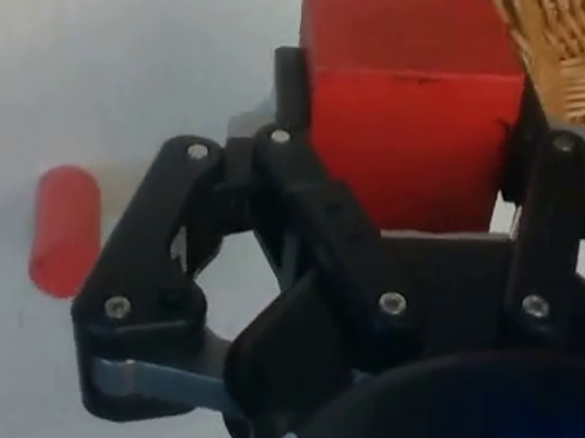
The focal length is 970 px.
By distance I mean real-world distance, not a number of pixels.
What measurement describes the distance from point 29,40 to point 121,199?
0.09 metres

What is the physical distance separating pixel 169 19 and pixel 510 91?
24.9 centimetres

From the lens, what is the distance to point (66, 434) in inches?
20.76

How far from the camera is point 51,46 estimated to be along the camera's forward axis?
408mm

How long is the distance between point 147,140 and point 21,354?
0.451ft

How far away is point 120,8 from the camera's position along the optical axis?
0.41 m

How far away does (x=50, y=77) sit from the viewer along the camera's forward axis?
415 mm

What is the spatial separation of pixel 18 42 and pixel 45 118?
1.43 inches

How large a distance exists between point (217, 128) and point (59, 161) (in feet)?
0.24

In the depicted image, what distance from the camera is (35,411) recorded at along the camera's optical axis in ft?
1.69

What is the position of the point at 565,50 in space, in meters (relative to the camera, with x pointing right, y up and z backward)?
(0.123, 0.076, -0.442)

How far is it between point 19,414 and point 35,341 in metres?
0.05

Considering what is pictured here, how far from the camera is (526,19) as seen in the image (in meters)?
0.40

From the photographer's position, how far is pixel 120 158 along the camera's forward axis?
17.42 inches

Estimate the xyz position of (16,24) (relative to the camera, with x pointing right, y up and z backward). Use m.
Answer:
(-0.113, 0.080, -0.401)

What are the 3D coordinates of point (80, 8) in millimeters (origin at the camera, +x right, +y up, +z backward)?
(-88, 87, -402)

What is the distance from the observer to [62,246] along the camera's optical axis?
394 millimetres

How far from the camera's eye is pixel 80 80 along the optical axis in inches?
16.48
